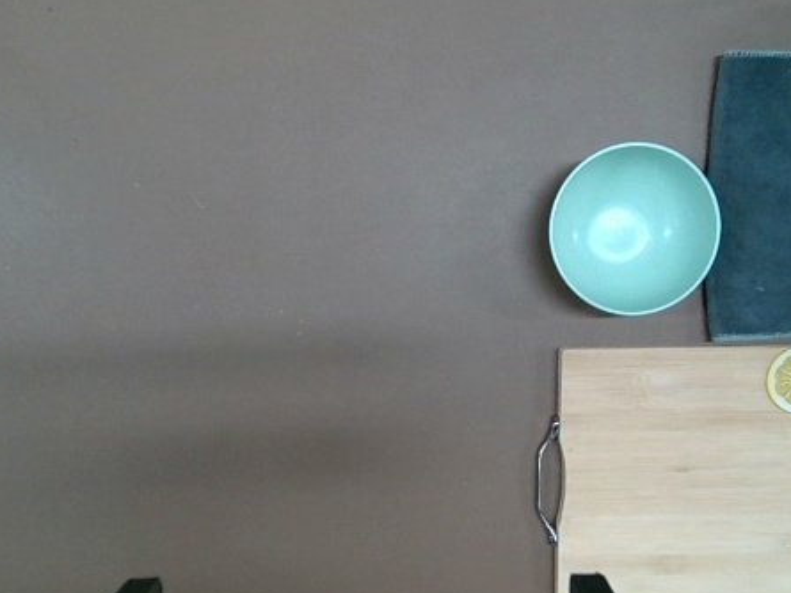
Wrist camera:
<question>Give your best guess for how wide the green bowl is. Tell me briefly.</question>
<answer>Around 132 mm, I'd say.</answer>
